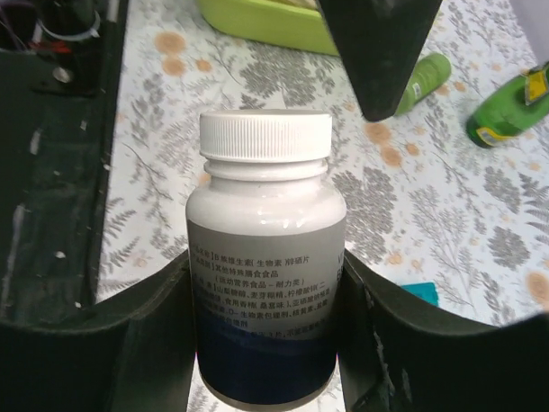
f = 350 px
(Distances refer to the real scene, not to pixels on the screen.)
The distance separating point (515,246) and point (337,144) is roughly 27.2 centimetres.
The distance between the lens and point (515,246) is 46.7 centimetres.
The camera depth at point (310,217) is 9.4 centimetres.
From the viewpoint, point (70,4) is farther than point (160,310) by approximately 29.3 centimetres.
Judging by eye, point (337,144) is 46.3 centimetres from the camera.
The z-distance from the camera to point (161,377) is 8.8 centimetres.
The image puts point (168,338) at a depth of 9.4 centimetres.
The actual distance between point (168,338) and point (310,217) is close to 5.0 centimetres.
